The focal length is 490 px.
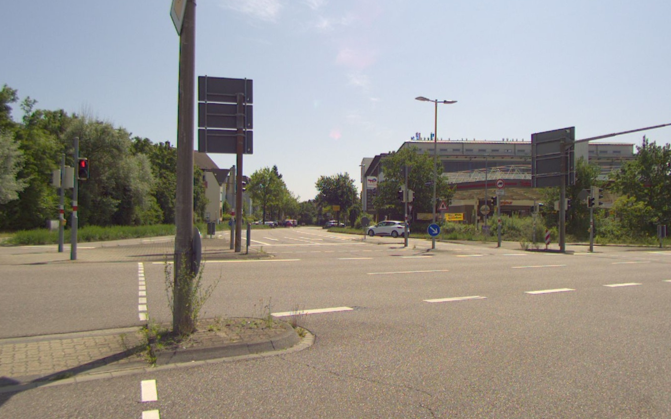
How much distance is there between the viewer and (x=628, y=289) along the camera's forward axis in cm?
1083

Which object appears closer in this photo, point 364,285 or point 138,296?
point 138,296

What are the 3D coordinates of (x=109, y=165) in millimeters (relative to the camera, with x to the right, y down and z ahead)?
(-19062, -3568, 40545)

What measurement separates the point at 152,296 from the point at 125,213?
136ft

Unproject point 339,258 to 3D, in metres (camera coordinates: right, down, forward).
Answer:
(0.10, 1.53, 15.76)

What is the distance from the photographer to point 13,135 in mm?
29290

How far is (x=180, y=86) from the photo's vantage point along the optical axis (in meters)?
5.75

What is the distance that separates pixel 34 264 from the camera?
468 inches

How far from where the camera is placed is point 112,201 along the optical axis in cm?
4395

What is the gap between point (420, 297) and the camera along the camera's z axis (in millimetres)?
8973

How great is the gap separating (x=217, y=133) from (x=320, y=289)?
11722 millimetres

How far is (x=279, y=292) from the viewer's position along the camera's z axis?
900 cm

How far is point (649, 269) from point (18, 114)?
3509cm

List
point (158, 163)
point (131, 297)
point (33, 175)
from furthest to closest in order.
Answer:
point (158, 163), point (33, 175), point (131, 297)

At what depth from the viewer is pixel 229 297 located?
8.31m

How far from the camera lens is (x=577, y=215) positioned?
152 ft

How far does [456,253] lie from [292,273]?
964 centimetres

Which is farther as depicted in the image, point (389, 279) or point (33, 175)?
point (33, 175)

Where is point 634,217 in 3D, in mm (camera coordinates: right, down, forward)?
(26376, 683, 44740)

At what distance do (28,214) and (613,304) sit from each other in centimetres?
3364

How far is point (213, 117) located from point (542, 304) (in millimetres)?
14588

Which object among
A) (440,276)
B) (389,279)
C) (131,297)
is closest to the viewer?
(131,297)

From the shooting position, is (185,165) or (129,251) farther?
(129,251)
